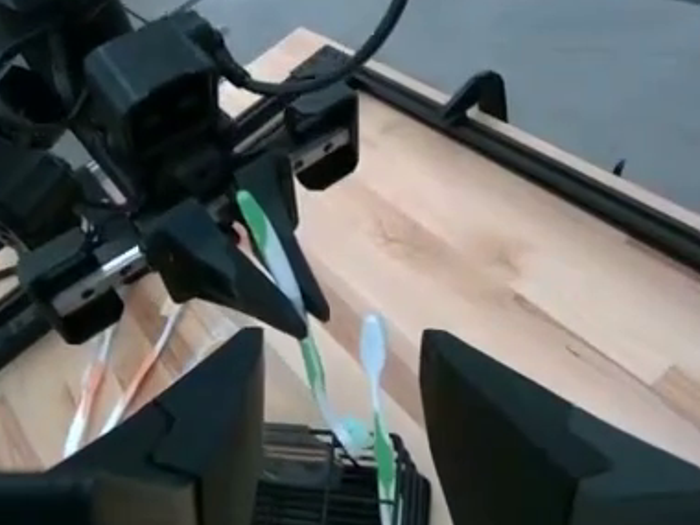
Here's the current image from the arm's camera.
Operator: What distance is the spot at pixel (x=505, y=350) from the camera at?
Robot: 18.4in.
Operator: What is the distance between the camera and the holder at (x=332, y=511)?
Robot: 16.7in.
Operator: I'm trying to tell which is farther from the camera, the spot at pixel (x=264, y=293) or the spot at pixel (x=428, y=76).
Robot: The spot at pixel (x=428, y=76).
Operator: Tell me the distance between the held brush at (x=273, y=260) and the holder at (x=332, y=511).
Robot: 9.8in.
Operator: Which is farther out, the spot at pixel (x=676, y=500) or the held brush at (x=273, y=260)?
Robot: The held brush at (x=273, y=260).
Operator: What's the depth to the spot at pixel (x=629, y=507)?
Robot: 2.1in.
